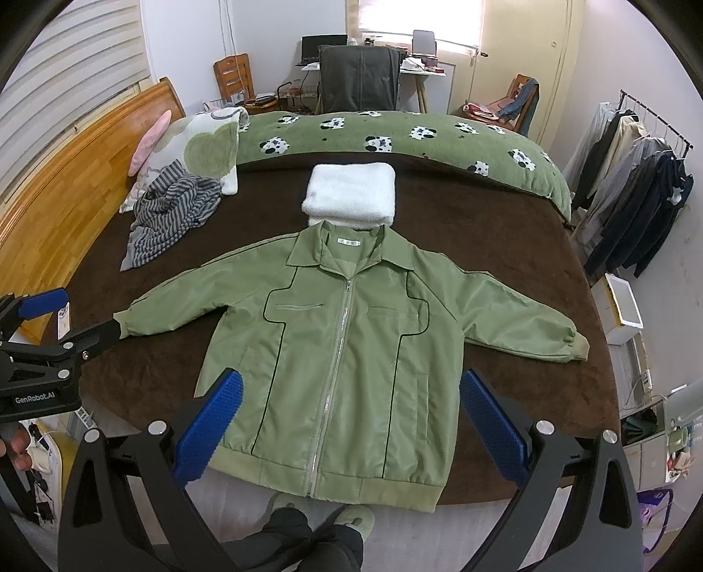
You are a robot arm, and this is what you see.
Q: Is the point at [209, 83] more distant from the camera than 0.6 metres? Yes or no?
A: Yes
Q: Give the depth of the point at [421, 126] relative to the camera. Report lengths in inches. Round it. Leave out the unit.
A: 35
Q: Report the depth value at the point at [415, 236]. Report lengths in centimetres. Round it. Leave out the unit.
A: 75
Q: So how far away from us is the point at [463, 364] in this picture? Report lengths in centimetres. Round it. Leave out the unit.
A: 52
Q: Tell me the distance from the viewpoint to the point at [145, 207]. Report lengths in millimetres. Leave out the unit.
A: 775
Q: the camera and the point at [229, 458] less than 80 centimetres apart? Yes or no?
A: Yes
